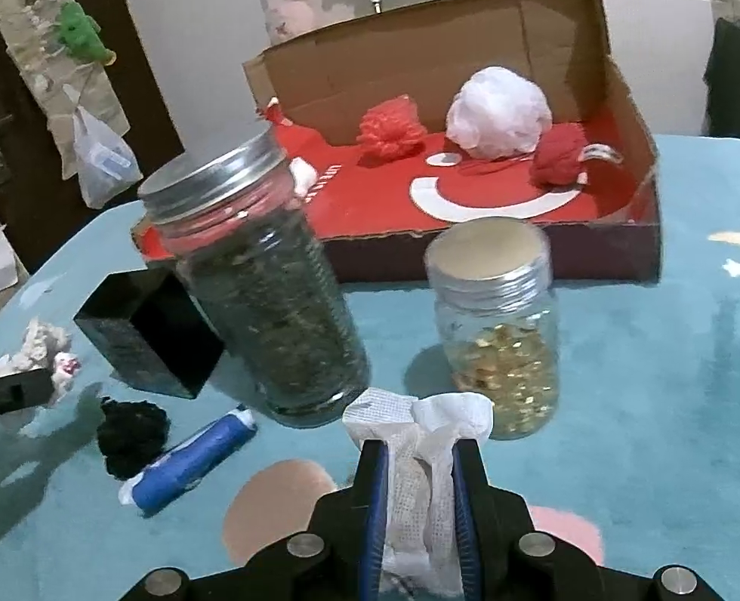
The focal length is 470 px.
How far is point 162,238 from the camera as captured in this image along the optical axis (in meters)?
0.161

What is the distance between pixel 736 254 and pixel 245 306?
0.265m

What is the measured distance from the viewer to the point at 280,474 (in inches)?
7.13

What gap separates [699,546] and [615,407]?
0.070 metres

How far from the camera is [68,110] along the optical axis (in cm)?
114.4

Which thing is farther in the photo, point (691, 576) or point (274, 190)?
point (274, 190)

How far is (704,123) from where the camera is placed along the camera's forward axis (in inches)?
39.13

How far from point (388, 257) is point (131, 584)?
21.6 cm

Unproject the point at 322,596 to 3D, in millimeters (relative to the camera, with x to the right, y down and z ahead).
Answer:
(-9, 49, 66)

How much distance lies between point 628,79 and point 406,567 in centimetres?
132.3

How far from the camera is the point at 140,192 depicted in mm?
152

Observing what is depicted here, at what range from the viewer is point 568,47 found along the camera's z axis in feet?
1.166

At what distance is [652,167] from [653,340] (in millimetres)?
80

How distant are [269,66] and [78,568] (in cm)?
49.3

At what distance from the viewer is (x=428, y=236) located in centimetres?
23.5

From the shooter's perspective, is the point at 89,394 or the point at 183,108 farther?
the point at 183,108

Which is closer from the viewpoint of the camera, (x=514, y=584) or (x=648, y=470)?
(x=514, y=584)

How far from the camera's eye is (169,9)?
1310 mm

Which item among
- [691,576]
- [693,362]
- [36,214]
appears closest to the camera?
[691,576]

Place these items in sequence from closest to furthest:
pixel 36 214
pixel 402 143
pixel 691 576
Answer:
pixel 691 576 < pixel 402 143 < pixel 36 214

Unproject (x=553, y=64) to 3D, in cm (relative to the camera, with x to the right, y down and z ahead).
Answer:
(16.5, -22.4, 37.2)

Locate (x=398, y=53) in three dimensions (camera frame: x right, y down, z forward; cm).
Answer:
(2.3, -24.8, 42.0)

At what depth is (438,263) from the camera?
14.7 cm
